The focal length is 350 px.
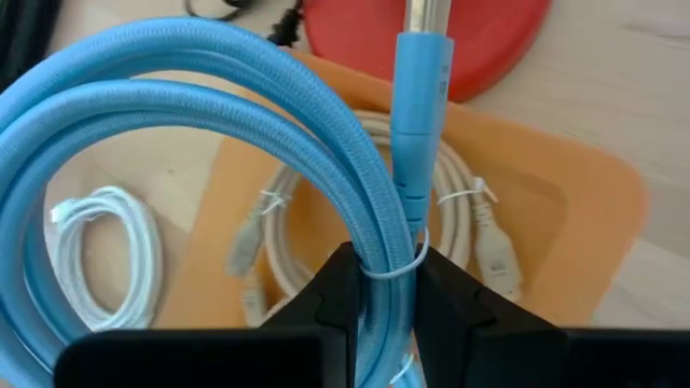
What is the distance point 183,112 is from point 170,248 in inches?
9.86

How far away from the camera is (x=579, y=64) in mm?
186

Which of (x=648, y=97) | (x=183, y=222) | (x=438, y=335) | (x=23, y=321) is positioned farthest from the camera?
(x=183, y=222)

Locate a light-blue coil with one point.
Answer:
[217,140]

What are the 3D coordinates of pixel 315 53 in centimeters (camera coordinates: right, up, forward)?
(-2.0, 9.0, 22.0)

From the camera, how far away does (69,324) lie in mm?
111

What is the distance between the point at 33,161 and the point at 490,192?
0.196m

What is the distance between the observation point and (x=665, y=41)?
0.172 meters

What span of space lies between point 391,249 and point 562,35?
17.8 centimetres

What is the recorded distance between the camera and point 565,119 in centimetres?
18.8

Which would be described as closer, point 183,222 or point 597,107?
point 597,107

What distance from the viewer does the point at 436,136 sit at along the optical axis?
95mm

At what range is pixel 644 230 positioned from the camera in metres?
0.174

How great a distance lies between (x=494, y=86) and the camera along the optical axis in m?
0.203

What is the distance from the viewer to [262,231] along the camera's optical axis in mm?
222

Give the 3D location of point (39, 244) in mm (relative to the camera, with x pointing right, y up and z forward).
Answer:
(-95, -15, 108)

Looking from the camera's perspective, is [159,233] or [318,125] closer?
[318,125]
